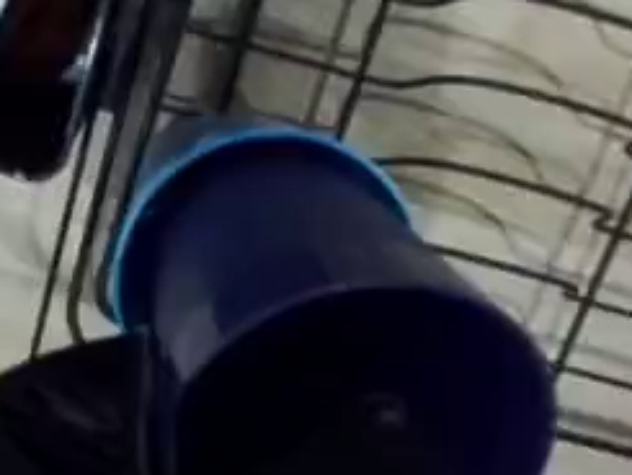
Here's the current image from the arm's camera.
Query: How far off is the spot at pixel (91, 243) from whoever took this picture? Tell me briefly.
Result: 347 mm.
Query: From the camera, how far is the spot at pixel (421, 107)? Tell me briefly.
Result: About 357 mm.
Query: depth from camera for the spot at pixel (140, 76)
Tell me briefly.
Result: Somewhere near 329 mm.
Query: How much distance separates the camera from the spot at pixel (432, 34)? Tell me briefly.
Result: Around 350 mm.
Query: What's the range from the camera to the spot at pixel (189, 76)? Tell me briefly.
Result: Estimated at 337 mm.
Query: What depth does the camera see the spot at pixel (470, 3) at? Tell me briefly.
Result: 350 mm.
Query: Report the depth value at the spot at pixel (426, 184). Tell me briefly.
Result: 365 mm.
